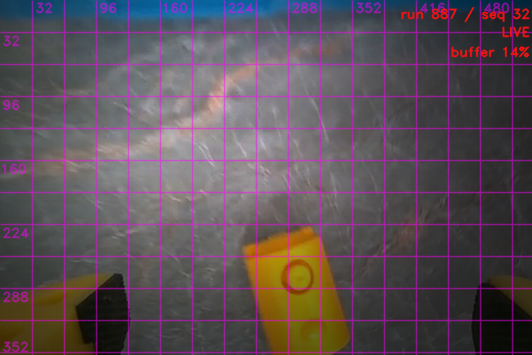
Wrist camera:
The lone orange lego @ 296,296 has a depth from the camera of 182 mm.
